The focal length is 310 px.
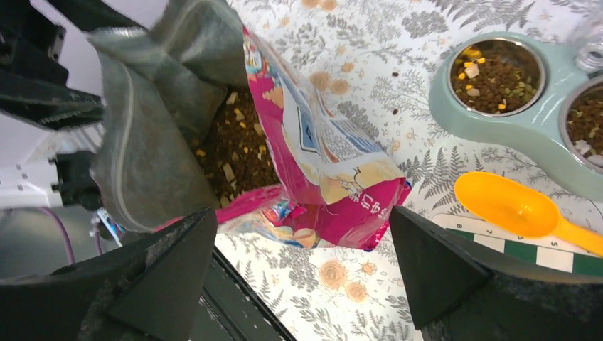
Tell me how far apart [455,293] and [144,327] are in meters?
0.087

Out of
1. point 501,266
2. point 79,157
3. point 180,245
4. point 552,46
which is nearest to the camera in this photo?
point 501,266

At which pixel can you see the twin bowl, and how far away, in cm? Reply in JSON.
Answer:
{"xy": [498, 131], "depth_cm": 41.2}

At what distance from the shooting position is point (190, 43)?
0.286 metres

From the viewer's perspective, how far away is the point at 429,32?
1.665ft

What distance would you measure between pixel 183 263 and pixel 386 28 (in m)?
0.543

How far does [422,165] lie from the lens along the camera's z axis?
462 millimetres

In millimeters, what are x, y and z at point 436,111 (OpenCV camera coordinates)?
(199, -94, 459)

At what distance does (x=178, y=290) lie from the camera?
0.105m

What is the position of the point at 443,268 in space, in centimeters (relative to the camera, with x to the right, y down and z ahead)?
(4.2, 2.9, 9.3)

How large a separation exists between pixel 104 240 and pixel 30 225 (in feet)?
0.718

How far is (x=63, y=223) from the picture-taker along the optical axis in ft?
2.104

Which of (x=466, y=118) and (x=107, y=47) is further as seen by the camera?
(x=466, y=118)

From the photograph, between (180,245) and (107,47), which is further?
(107,47)

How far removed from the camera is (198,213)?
0.131 metres

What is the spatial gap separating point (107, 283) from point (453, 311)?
9.0 cm

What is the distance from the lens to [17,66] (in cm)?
23.4

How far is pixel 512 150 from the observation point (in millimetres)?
431
